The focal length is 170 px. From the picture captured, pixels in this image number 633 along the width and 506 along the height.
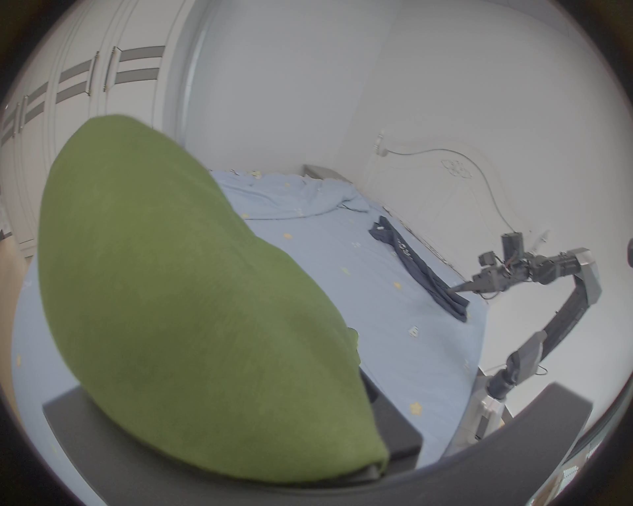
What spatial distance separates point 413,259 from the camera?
31.09 inches

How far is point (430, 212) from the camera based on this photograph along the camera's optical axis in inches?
41.14

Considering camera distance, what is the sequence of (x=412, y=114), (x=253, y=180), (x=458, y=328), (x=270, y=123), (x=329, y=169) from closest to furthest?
(x=458, y=328), (x=253, y=180), (x=412, y=114), (x=270, y=123), (x=329, y=169)

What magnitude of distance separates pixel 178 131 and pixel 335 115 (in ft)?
4.72

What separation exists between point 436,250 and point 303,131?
156.2cm

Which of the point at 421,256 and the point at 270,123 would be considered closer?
the point at 421,256

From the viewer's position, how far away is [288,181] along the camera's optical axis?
89.0 centimetres

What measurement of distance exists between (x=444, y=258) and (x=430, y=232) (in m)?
0.21

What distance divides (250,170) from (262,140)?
0.30 meters

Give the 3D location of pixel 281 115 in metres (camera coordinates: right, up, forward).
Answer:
(-0.306, 1.216, 1.226)

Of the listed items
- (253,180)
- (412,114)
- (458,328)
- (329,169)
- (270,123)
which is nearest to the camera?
(458,328)

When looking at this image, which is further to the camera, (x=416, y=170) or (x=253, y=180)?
(x=416, y=170)

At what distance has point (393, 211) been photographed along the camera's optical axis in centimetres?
129.3

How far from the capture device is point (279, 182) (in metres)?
0.84

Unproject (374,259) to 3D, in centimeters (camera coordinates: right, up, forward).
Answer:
(24.7, -2.6, 69.8)

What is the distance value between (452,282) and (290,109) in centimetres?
179.9

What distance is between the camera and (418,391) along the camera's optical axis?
30.7cm

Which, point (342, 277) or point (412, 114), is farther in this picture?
point (412, 114)

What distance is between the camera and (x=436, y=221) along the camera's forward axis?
3.333 ft

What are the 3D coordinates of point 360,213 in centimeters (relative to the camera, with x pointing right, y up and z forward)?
(28.4, 25.5, 106.7)

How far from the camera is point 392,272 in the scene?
66.7 cm

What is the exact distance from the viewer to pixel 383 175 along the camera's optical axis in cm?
131.2

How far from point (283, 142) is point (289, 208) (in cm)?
111.7
